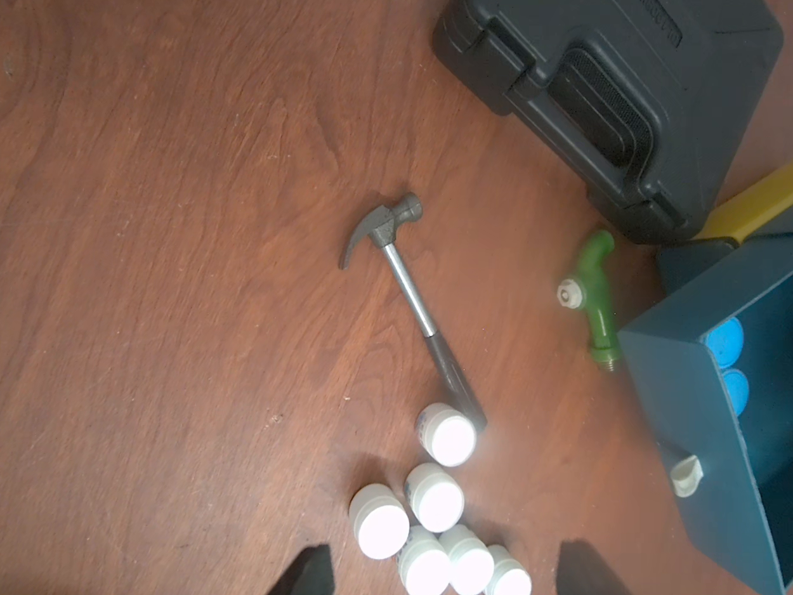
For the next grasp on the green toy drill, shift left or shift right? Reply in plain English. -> Confirmed: right.
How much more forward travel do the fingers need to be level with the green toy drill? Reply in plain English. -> 25 centimeters or so.
